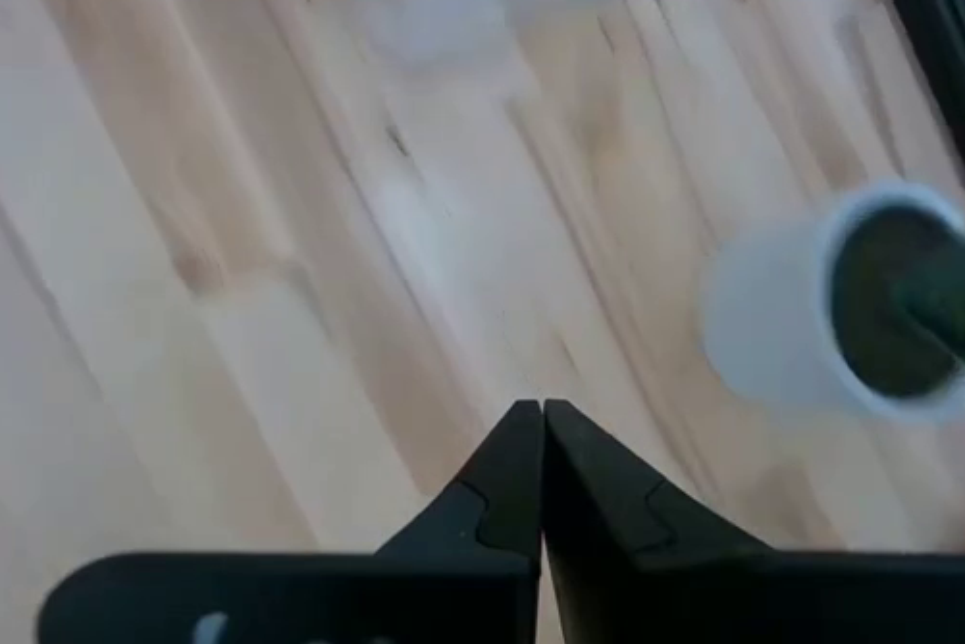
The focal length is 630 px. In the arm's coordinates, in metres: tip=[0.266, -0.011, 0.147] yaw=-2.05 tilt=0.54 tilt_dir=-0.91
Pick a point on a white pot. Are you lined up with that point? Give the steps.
White pot: at (767, 324)
Going straight down, the gripper lands at: (415, 413)
Offset right in the image ≈ 0.141 m
Offset up in the image ≈ 0.036 m
Image right, in the arm's axes = (cos(yaw), sin(yaw)) = (cos(-2.05), sin(-2.05)) = (-0.461, -0.887)
Image up, in the arm's axes = (-sin(yaw), cos(yaw)) = (0.887, -0.461)
Move = offset right * image right + offset up * image up = 0.141 * (-0.461, -0.887) + 0.036 * (0.887, -0.461) = (-0.033, -0.142) m
Goal = tip + move = (0.266, -0.011) + (-0.033, -0.142) = (0.233, -0.153) m
Distance to move = sqrt((-0.033)^2 + (-0.142)^2) = 0.146 m
Lined up (within 0.02 m)? 0.146 >= 0.02, so no
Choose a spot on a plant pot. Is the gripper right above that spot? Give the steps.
Plant pot: at (813, 344)
Going straight down, the gripper lands at: (415, 413)
Offset right in the image ≈ 0.143 m
Offset up in the image ≈ 0.026 m
Image right, in the arm's axes = (cos(yaw), sin(yaw)) = (cos(-2.05), sin(-2.05)) = (-0.461, -0.887)
Image up, in the arm's axes = (-sin(yaw), cos(yaw)) = (0.887, -0.461)
Move = offset right * image right + offset up * image up = 0.143 * (-0.461, -0.887) + 0.026 * (0.887, -0.461) = (-0.043, -0.139) m
Goal = tip + move = (0.266, -0.011) + (-0.043, -0.139) = (0.223, -0.150) m
Distance to move = sqrt((-0.043)^2 + (-0.139)^2) = 0.145 m
Lined up (within 0.02 m)? 0.145 >= 0.02, so no
